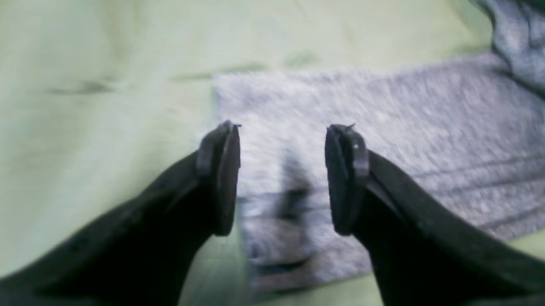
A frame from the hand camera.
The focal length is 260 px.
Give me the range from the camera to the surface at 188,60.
20.3 cm
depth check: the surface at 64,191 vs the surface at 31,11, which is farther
The surface at 31,11
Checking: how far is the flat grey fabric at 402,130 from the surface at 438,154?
3.3 cm
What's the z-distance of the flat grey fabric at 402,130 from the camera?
19.7 cm
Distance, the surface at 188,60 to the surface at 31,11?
12.1 cm
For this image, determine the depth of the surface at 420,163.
18.6 cm
